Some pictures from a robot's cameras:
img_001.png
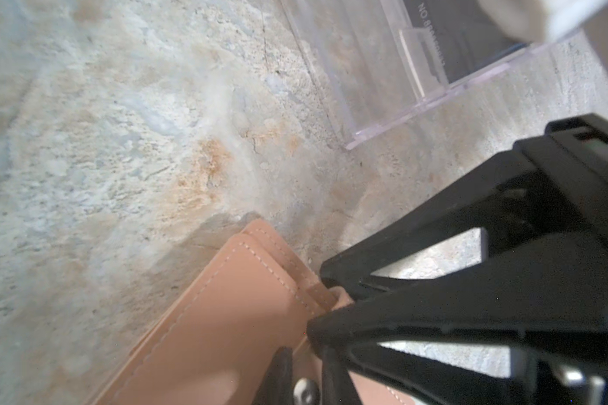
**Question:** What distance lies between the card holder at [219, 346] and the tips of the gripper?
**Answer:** Approximately 0.028 m.

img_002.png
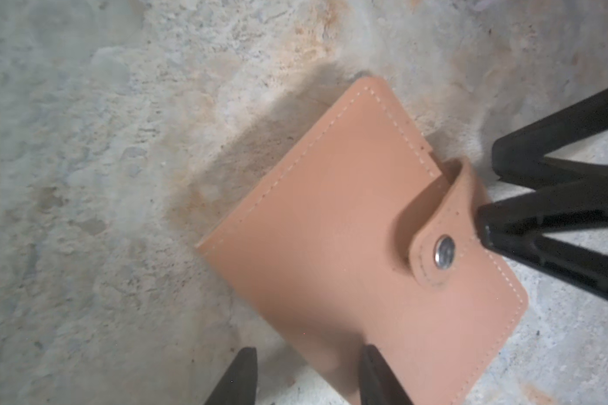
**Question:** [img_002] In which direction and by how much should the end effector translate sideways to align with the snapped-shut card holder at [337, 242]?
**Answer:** 0.010 m right.

